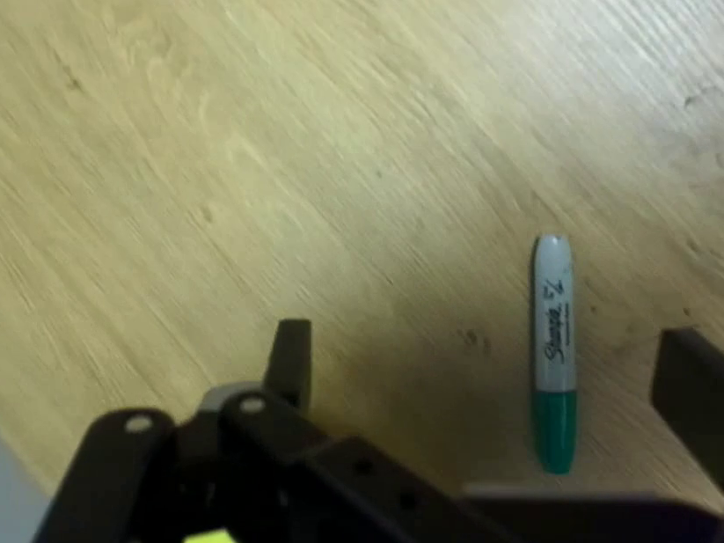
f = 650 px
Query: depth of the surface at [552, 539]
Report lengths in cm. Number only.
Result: 8.6
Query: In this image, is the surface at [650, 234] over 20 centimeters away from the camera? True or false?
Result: True.
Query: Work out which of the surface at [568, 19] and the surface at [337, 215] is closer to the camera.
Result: surface at [568, 19]
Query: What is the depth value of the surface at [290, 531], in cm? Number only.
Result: 9.8
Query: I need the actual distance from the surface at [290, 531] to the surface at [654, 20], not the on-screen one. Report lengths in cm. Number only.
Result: 31.0
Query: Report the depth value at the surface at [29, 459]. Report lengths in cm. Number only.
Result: 49.1
